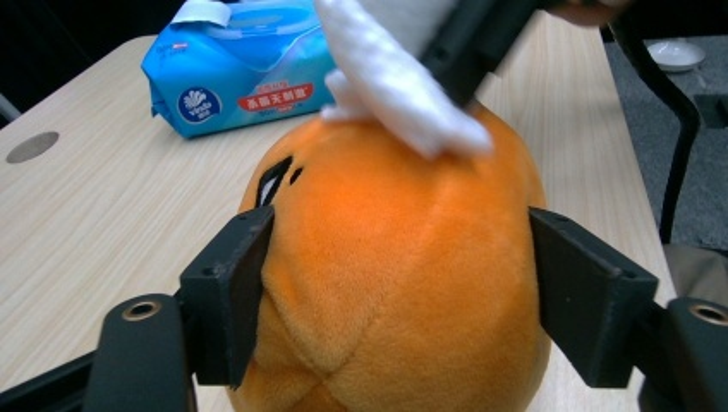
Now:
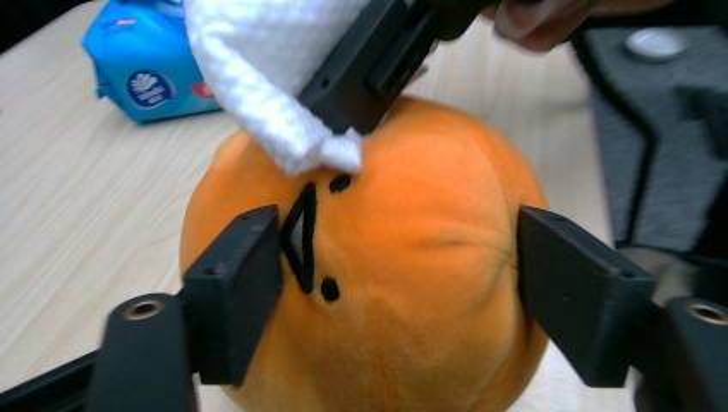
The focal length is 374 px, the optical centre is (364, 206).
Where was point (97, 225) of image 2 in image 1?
[154, 229]
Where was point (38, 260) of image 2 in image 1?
[103, 261]
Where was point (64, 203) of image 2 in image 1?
[123, 211]
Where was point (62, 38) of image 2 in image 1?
[112, 71]
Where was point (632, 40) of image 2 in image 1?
[651, 52]
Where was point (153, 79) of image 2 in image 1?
[203, 96]
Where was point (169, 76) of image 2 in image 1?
[217, 92]
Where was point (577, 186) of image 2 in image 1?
[614, 172]
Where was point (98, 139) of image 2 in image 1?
[150, 154]
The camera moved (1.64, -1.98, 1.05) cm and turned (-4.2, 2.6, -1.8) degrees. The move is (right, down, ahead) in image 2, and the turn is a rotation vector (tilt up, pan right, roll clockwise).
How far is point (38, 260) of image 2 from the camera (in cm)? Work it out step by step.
Match in image 1: (103, 261)
Lens distortion: small
With the camera's turn undone = (103, 261) rotated by (4.2, -2.6, 1.8) degrees = (78, 226)
Disparity in x = 78 - 38 = 40 px
Pixels from centre = 78 - 364 = -286 px
Depth = (focal length × move right - pixels from centre × move ahead) / disparity = (374 × 1.64 - (-286) × 1.05) / 40 = (613.36 - (-300.3)) / 40 = 913.66 / 40 = 22.8 cm
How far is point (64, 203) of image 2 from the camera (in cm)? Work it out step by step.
Match in image 1: (123, 211)
Lens distortion: small
With the camera's turn undone = (123, 211) rotated by (4.2, -2.6, 1.8) degrees = (98, 175)
Disparity in x = 98 - 64 = 34 px
Pixels from centre = 98 - 364 = -266 px
Depth = (focal length × move right - pixels from centre × move ahead) / disparity = (374 × 1.64 - (-266) × 1.05) / 34 = (613.36 - (-279.3)) / 34 = 892.66 / 34 = 26.3 cm
